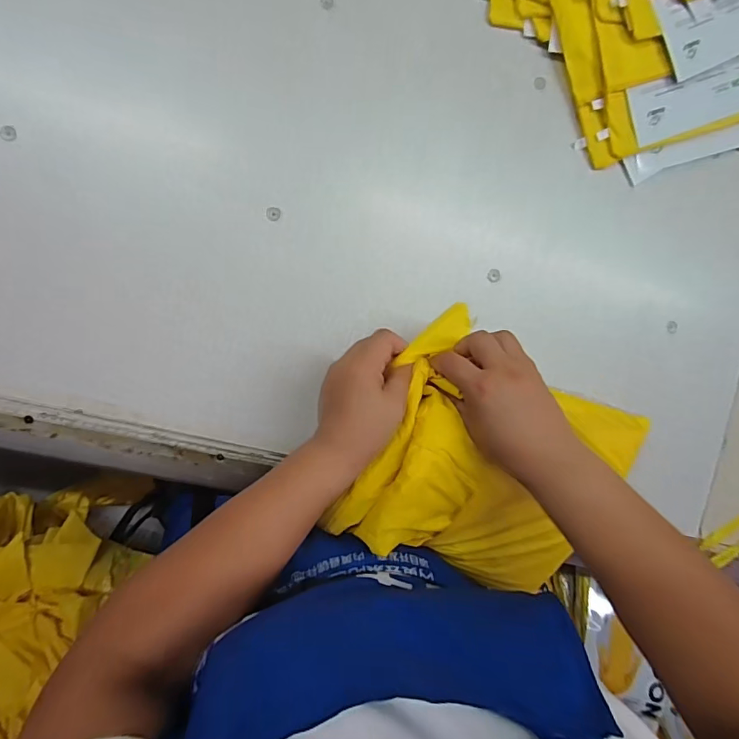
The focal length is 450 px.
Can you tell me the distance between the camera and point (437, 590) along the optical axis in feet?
1.00

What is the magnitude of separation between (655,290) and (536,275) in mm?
159

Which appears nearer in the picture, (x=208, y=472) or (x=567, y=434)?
(x=567, y=434)

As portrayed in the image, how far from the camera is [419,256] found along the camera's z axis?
0.49m

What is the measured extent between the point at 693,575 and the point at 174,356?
46.4cm

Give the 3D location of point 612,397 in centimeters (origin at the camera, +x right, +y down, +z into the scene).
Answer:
(29.2, 3.2, 55.4)

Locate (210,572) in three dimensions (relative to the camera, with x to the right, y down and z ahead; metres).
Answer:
(-0.104, 0.132, 0.296)

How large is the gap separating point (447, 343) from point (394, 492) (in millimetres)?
140

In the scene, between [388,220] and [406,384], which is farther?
[388,220]

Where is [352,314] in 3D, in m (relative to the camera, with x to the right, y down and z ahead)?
(-0.018, -0.059, 0.472)

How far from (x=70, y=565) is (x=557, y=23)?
1144mm

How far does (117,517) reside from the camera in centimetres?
119.4

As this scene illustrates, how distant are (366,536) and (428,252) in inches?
11.61

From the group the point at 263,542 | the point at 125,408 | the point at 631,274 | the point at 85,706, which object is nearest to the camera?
the point at 85,706

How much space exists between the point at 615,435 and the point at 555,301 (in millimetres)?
162

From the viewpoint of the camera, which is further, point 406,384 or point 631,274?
point 631,274

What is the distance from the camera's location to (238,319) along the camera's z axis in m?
0.46

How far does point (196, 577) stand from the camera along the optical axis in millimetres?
293

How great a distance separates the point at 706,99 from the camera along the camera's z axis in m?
0.51

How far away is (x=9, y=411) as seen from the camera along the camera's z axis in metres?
0.41

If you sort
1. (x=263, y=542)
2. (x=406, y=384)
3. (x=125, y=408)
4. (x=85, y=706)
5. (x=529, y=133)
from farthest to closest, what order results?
1. (x=529, y=133)
2. (x=125, y=408)
3. (x=406, y=384)
4. (x=263, y=542)
5. (x=85, y=706)

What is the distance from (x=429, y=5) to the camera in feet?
1.52

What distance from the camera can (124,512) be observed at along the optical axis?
3.935ft
